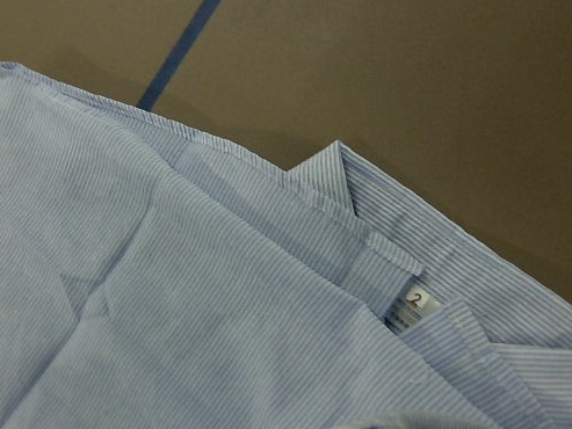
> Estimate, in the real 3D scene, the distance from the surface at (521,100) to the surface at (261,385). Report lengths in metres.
Just about 0.200m.
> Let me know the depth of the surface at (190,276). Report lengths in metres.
About 0.311m.
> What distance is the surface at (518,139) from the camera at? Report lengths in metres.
Roughly 0.270m from the viewpoint.
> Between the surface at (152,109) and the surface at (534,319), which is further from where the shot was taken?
The surface at (152,109).
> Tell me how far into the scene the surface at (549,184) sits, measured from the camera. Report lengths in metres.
Depth: 0.267m.
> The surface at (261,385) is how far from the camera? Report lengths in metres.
Estimated at 0.294m.
